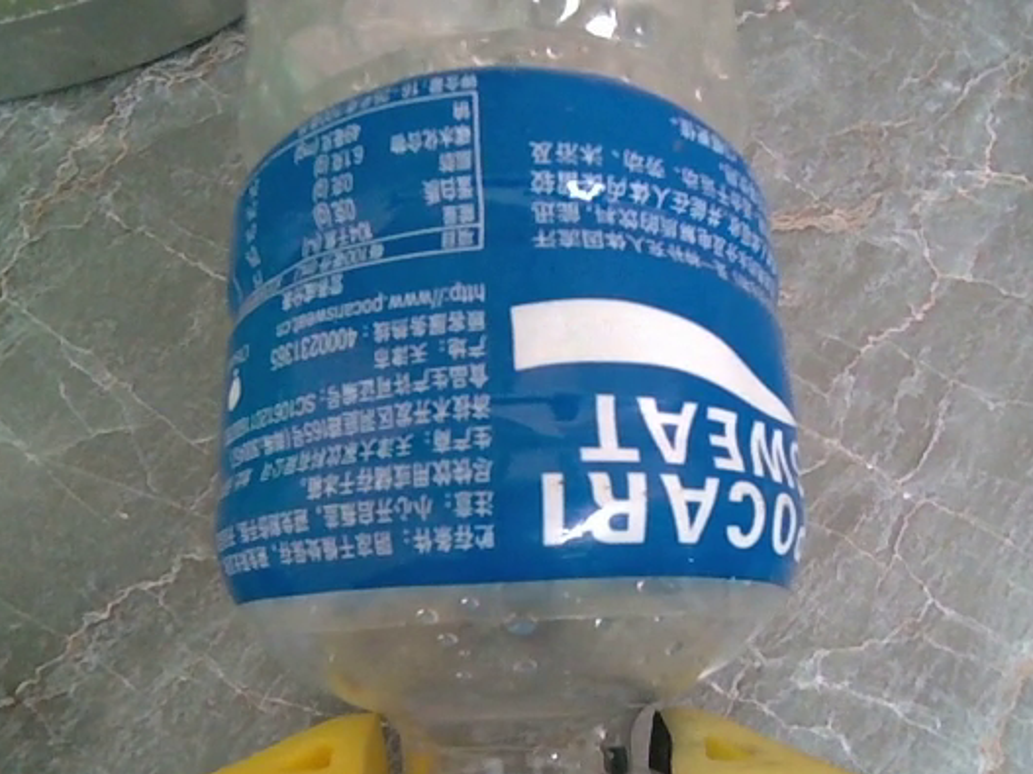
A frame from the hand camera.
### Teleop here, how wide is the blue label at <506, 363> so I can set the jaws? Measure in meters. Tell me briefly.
The physical width of the blue label at <506, 363> comes out to 0.057 meters.

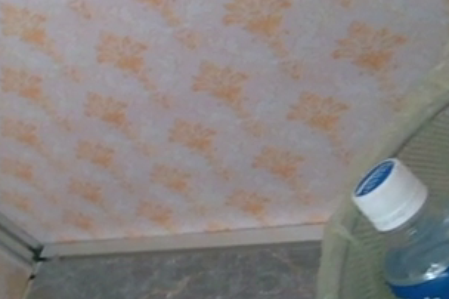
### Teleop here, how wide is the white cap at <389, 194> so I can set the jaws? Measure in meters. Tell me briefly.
The physical width of the white cap at <389, 194> comes out to 0.029 meters.

